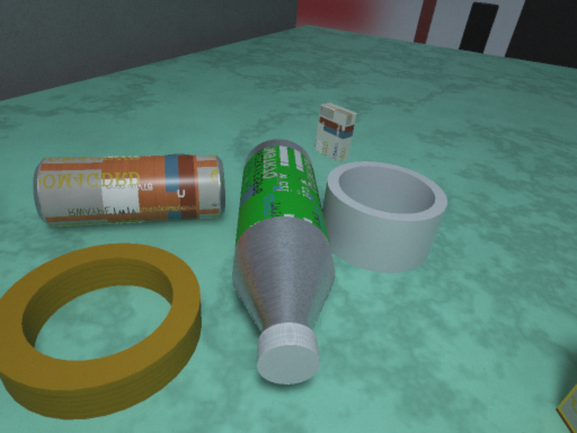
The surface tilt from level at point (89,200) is 75 degrees.
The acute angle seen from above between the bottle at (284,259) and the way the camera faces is 6 degrees.
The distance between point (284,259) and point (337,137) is 26.5 centimetres.
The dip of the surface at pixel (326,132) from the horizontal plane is 90 degrees.
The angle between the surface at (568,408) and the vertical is 0 degrees.
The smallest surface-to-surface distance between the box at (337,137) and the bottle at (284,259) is 10.4 centimetres.
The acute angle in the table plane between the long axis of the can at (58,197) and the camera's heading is 73 degrees.
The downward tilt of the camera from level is 33 degrees.
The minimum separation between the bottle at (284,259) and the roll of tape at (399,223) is 0.5 centimetres.
